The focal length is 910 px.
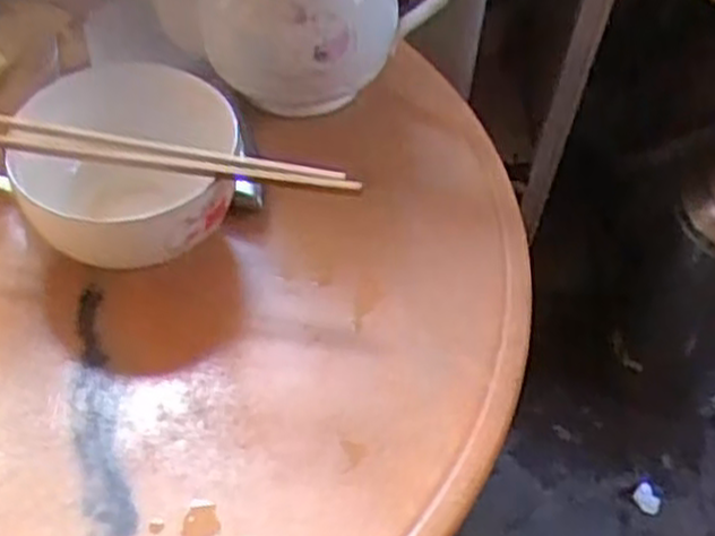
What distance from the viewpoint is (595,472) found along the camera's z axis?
103.1cm

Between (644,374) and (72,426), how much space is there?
76.8 centimetres

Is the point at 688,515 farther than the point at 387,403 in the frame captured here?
Yes

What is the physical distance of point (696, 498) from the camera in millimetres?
1008

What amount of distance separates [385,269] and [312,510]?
0.143 m

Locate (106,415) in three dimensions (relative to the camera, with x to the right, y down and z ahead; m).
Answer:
(-0.126, 0.074, 0.449)

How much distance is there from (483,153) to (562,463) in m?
0.555

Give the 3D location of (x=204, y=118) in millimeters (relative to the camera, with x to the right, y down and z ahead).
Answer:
(-86, -84, 503)

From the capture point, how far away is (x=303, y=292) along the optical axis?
0.504 m

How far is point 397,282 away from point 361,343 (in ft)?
0.139

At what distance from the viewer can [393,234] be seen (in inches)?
20.58

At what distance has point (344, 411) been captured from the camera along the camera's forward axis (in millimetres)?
465

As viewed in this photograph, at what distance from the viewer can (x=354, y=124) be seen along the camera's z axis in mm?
555

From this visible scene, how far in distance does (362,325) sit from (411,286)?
0.036 m

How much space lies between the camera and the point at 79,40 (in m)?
0.610

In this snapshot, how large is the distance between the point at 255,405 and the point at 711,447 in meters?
0.832

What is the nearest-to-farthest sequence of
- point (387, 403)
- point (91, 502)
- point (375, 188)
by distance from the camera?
point (91, 502) < point (387, 403) < point (375, 188)

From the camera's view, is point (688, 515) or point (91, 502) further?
point (688, 515)

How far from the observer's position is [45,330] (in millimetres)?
470

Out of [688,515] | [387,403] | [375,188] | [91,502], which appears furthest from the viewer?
[688,515]

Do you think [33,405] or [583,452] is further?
[583,452]

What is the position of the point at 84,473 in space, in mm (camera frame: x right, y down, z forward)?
(-131, 99, 431)

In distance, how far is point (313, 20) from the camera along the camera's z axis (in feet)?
1.687
